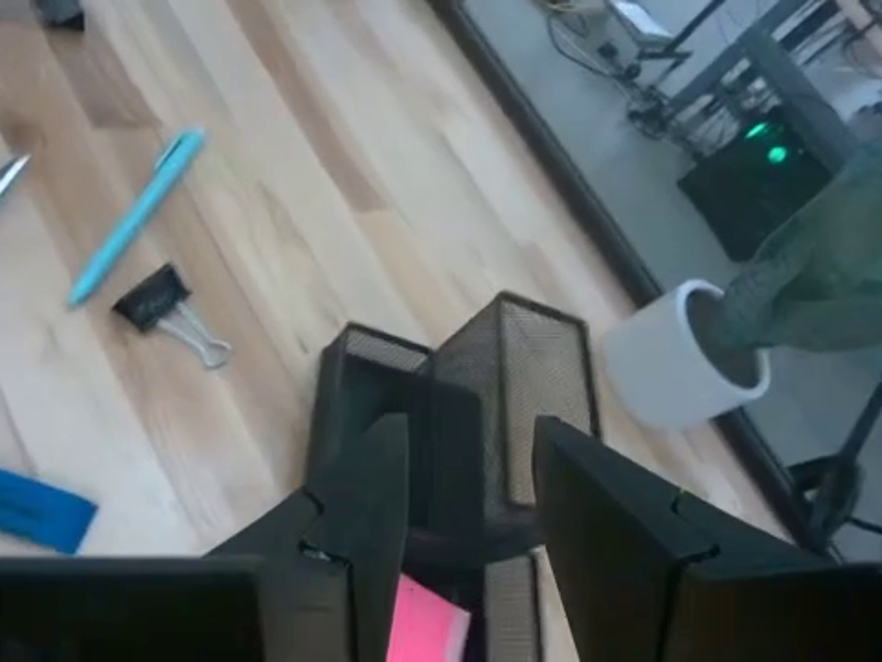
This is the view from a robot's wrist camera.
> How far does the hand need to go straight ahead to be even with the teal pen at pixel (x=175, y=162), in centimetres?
25.3 cm or so.
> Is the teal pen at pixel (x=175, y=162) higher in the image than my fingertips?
Yes.
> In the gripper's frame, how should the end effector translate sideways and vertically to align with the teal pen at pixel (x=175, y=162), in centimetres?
The gripper should go 14.7 cm left and 2.9 cm up.
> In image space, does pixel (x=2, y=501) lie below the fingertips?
Yes.
